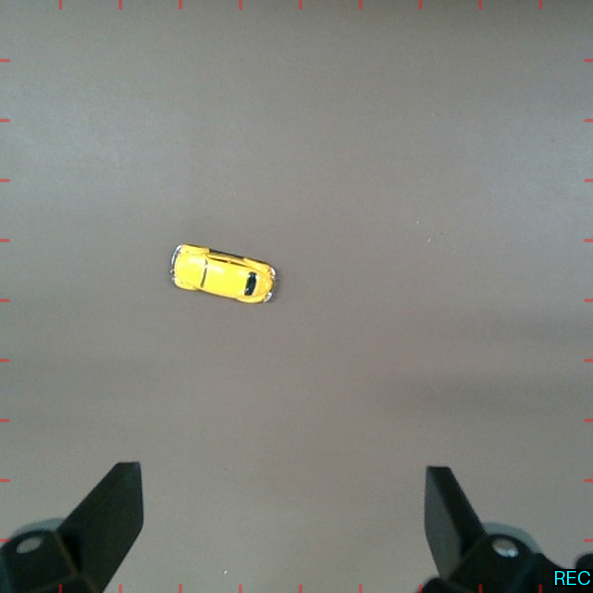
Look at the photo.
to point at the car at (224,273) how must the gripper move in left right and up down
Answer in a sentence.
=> The gripper is lined up with the car at (224,273) once it moves 8.5 centimeters left and 4.8 centimeters up.
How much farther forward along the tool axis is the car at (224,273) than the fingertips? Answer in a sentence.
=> The forward distance from the fingertips along the gripper's pointing direction to the car at (224,273) is 35.2 centimeters.
